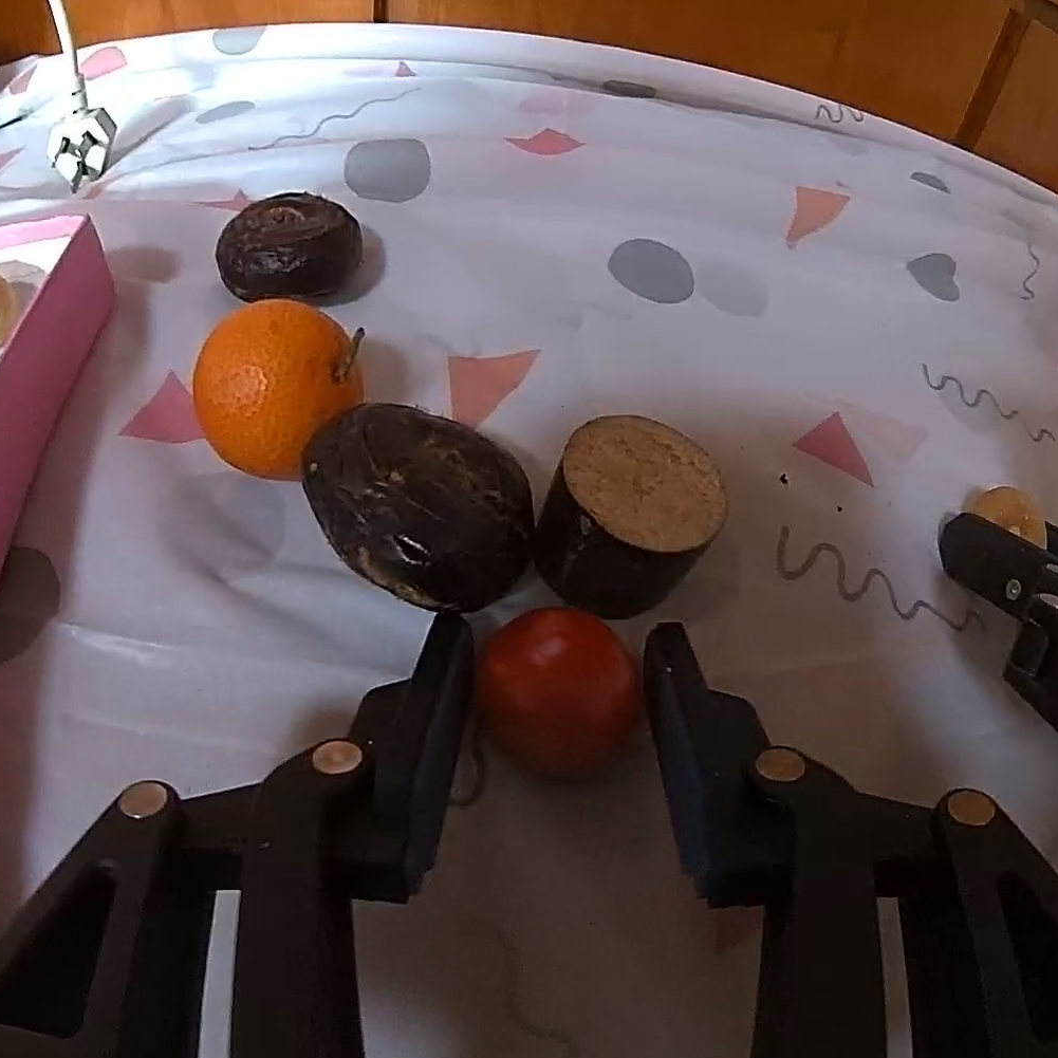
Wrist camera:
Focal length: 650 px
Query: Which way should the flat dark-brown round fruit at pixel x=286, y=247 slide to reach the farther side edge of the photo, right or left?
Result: right
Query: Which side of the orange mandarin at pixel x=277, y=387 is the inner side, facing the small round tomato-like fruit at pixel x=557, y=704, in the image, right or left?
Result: right
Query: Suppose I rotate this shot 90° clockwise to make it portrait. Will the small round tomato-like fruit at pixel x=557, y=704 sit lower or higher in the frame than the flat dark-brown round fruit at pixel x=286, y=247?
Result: lower
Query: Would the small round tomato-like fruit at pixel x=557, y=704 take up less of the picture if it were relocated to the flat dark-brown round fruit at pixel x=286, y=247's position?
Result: yes
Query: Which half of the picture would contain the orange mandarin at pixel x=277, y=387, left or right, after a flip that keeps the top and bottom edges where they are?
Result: right
